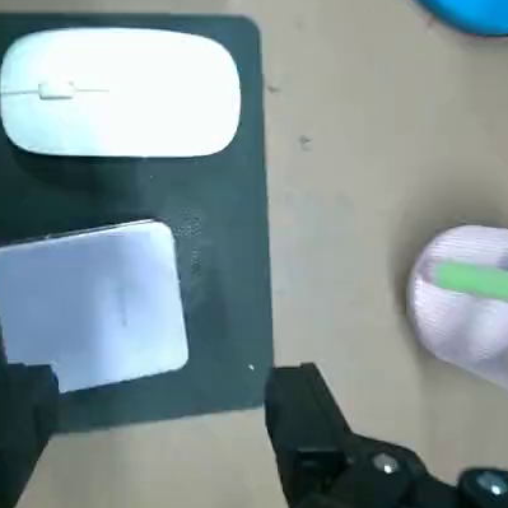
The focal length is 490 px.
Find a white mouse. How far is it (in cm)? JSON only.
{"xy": [119, 91], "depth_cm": 22.5}
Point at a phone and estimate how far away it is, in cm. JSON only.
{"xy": [89, 303], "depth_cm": 23.7}
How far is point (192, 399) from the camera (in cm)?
26.1
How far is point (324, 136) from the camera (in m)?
0.268
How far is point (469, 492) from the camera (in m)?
0.085
